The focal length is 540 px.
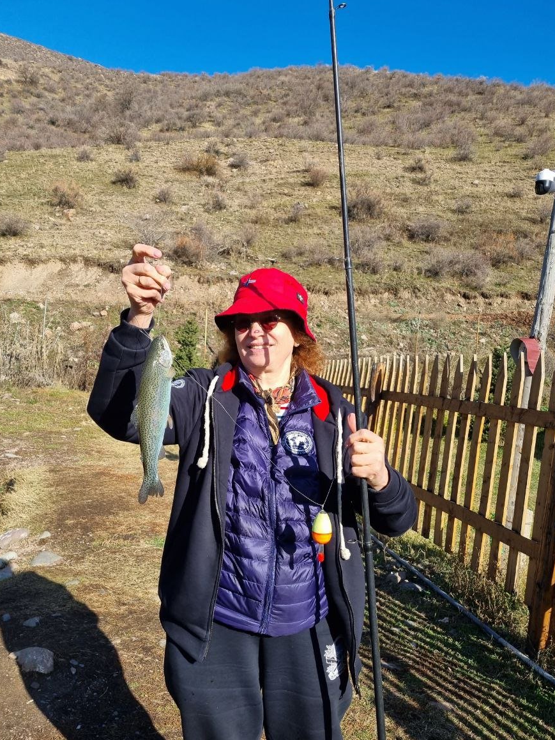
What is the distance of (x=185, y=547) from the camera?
70.1 inches

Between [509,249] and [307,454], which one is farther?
[509,249]

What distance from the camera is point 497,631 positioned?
4.00 metres

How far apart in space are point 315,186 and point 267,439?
87.5 ft

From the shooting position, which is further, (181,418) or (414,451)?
(414,451)

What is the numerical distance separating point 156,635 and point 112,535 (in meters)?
1.90

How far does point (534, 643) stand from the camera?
3.63 metres

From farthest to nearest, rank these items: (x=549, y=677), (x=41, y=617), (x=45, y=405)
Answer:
(x=45, y=405), (x=41, y=617), (x=549, y=677)

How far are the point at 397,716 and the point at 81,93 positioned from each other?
5143 centimetres

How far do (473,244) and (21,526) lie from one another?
20.7m

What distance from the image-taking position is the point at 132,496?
692cm

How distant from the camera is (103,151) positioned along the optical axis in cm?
2999

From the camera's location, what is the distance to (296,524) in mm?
1835

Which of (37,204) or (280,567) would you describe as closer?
(280,567)

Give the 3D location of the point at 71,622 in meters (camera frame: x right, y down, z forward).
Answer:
(-1.53, 1.87, 3.93)

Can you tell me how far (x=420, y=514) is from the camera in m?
5.86

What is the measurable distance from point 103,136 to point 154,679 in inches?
1372

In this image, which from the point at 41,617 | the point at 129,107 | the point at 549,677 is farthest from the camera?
the point at 129,107

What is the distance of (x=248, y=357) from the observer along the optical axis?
2021 mm

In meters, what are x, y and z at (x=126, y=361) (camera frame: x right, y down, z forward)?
(-0.51, -0.03, 1.82)

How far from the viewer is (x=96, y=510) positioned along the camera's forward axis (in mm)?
6271

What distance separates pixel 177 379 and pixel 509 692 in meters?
3.04

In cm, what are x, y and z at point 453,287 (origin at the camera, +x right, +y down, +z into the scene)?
(637, -296, 1967)
